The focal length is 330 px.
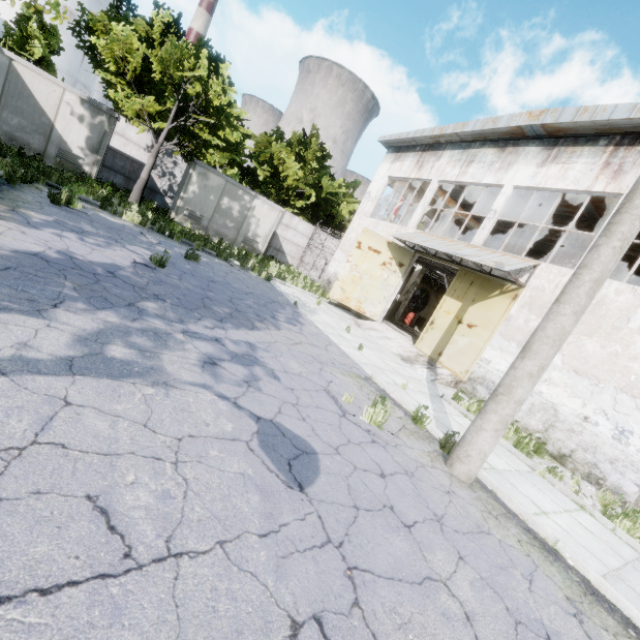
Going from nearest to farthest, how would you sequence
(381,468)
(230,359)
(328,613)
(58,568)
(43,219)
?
(58,568), (328,613), (381,468), (230,359), (43,219)

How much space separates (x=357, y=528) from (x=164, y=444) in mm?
1987

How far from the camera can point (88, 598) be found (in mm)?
1738

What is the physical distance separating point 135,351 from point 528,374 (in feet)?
18.3

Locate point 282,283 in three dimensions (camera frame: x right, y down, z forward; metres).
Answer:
(-1.84, -1.78, 16.22)

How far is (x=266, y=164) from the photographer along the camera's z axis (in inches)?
944

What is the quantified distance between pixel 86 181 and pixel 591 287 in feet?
55.4

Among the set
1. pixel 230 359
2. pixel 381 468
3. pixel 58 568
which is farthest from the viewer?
pixel 230 359

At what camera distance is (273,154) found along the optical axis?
867 inches

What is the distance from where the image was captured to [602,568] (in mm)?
4911

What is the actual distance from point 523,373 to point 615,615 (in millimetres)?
2933

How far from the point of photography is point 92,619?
167 centimetres

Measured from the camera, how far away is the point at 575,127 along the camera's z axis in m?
11.8

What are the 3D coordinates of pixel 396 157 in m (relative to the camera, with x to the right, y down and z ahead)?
(4.53, -9.64, 19.71)

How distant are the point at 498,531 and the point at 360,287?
1310 cm

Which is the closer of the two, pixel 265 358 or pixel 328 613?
pixel 328 613

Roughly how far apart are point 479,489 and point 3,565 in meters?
5.76

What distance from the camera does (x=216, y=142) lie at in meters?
15.4

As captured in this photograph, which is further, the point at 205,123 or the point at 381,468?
the point at 205,123

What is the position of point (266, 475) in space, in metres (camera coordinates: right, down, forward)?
(-0.53, 1.53, 3.26)

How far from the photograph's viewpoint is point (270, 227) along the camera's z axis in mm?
19927

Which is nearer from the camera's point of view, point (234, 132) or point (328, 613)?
point (328, 613)

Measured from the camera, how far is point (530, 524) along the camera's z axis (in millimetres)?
5002
